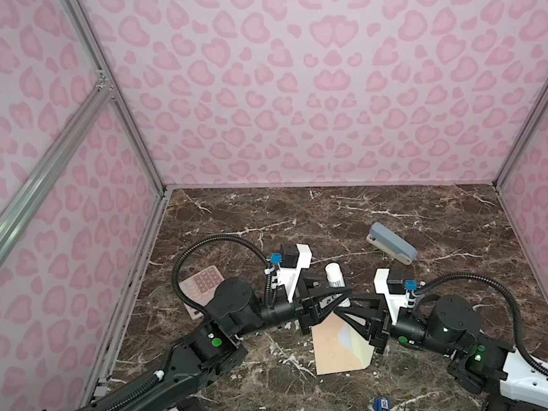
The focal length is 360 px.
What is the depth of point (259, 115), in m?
1.064
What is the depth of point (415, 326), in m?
0.590
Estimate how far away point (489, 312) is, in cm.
93.7
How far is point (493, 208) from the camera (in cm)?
116.9
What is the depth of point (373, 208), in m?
1.170
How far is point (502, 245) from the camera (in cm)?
106.8
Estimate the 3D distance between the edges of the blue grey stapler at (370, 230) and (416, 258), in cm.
15.0
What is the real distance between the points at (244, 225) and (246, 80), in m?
0.432
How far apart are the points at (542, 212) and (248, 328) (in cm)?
94.9
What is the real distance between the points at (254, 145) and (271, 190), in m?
0.167
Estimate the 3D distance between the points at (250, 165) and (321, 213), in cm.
29.4
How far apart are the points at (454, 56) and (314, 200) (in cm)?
57.8
